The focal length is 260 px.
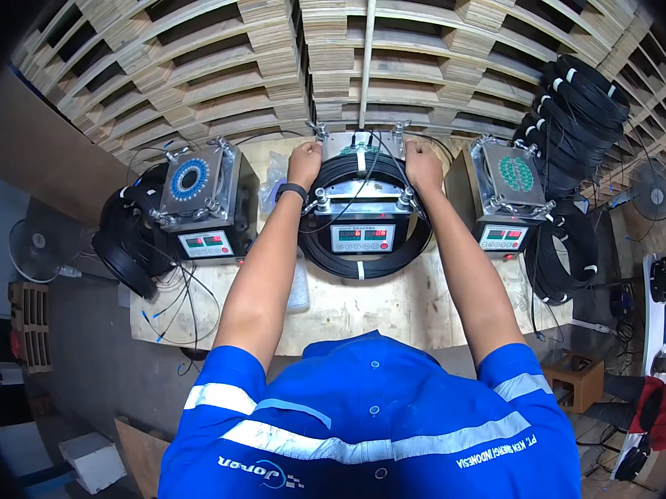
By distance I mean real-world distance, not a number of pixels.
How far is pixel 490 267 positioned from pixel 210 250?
0.671 metres

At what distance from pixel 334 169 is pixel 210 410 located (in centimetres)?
44.5

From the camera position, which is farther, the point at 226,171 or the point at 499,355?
the point at 226,171

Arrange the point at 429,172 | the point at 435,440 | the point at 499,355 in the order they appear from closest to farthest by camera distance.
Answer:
1. the point at 435,440
2. the point at 499,355
3. the point at 429,172

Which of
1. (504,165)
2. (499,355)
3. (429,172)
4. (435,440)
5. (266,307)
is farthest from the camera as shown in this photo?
(504,165)

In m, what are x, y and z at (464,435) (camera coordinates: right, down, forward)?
(0.121, 0.172, 0.169)

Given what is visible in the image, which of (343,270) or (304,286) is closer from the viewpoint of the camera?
(343,270)

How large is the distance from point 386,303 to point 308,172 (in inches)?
17.72

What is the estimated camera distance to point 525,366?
20.7 centimetres

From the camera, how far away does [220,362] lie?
0.233m

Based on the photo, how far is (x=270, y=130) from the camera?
100.4 centimetres

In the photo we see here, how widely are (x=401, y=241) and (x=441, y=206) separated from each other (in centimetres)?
23.5

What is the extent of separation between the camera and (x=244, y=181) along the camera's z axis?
874mm

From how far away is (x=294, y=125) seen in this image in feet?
3.170

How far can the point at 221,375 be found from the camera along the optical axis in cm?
22.4

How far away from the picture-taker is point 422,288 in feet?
2.394

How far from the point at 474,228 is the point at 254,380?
59.1 centimetres

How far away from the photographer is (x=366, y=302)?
737mm

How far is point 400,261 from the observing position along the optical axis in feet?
2.058

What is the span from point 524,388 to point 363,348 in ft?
0.751

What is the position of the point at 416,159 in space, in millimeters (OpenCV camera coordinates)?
(159, -175, 453)

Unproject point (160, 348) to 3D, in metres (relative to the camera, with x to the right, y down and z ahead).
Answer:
(-1.226, 0.678, 1.410)

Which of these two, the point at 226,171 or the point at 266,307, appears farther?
the point at 226,171
